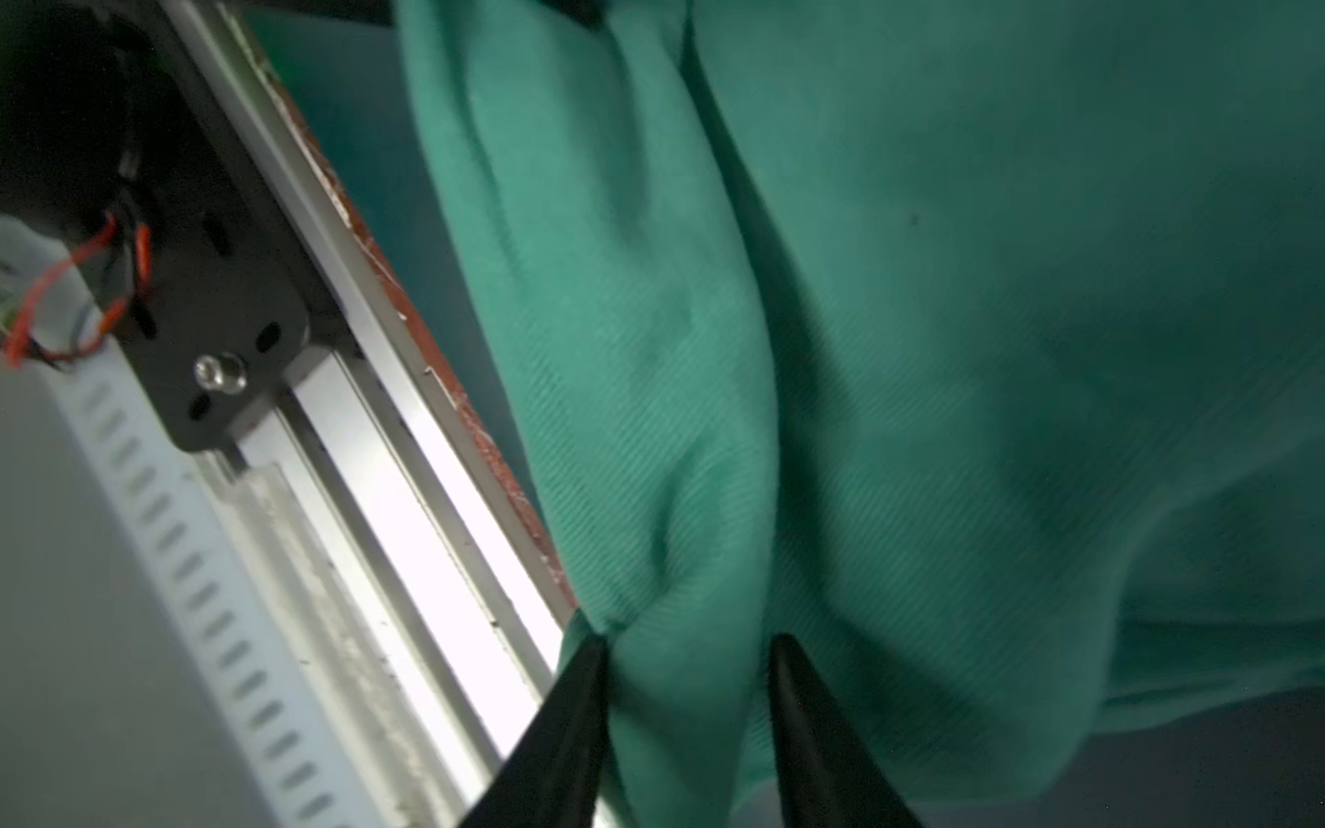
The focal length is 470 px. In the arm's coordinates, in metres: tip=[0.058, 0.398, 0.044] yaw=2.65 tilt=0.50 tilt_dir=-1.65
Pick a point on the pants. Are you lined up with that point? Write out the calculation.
Pants: pixel (931, 342)
Going straight down, the gripper lands at: (695, 604)
Gap right in the image ≈ 0.051 m
Gap up in the image ≈ 0.064 m
Image right, in the arm's axes = (cos(yaw), sin(yaw)) = (cos(2.65), sin(2.65)) = (-0.882, 0.472)
Image up, in the arm's axes = (-sin(yaw), cos(yaw)) = (-0.472, -0.882)
Move = gap right × image right + gap up × image up = 0.051 × (-0.882, 0.472) + 0.064 × (-0.472, -0.882) = (-0.075, -0.032) m
New position = tip + move = (0.058, 0.398) + (-0.075, -0.032) = (-0.017, 0.366) m
Distance to move = √((-0.075)² + (-0.032)²) = 0.082 m
Lined up (within 0.02 m)? 0.082 ≥ 0.02, so no
